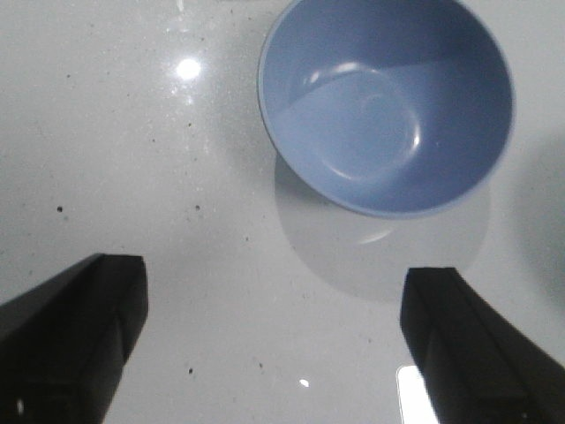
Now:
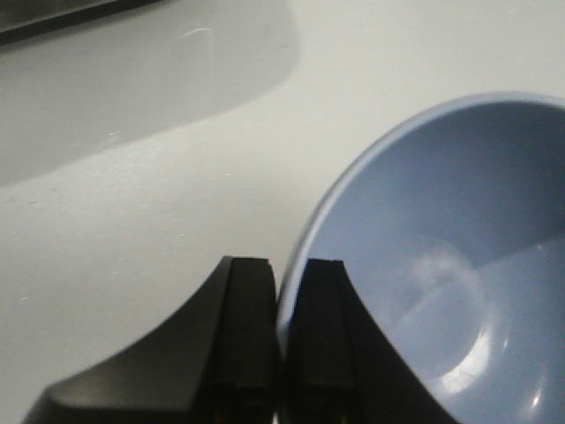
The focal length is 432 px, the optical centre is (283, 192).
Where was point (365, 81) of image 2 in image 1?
out of view
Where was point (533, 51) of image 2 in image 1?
out of view
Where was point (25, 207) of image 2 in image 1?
[252, 25]
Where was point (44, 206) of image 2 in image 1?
[269, 29]
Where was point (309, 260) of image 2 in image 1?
on the gripper
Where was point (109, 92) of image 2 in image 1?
out of view
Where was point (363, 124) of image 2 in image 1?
out of view
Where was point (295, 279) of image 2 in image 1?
moved
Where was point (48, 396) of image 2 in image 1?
on the gripper
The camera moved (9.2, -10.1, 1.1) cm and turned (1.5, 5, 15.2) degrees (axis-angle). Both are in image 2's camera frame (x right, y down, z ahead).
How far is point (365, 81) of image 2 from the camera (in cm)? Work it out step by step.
Same point in image 1: out of view, so can't triangulate
Estimated depth ≈ 32.5 cm
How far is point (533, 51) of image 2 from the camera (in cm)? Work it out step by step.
Same point in image 1: out of view, so can't triangulate
Estimated depth ≈ 34.2 cm
